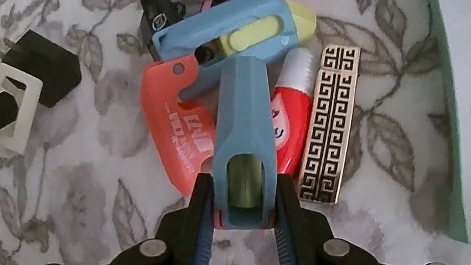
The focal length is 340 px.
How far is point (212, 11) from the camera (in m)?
0.163
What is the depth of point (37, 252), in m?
0.204
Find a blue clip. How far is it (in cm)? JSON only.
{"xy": [244, 162], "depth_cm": 10.2}
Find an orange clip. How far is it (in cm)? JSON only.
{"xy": [182, 127], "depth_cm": 16.2}
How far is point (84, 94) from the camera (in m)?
0.233
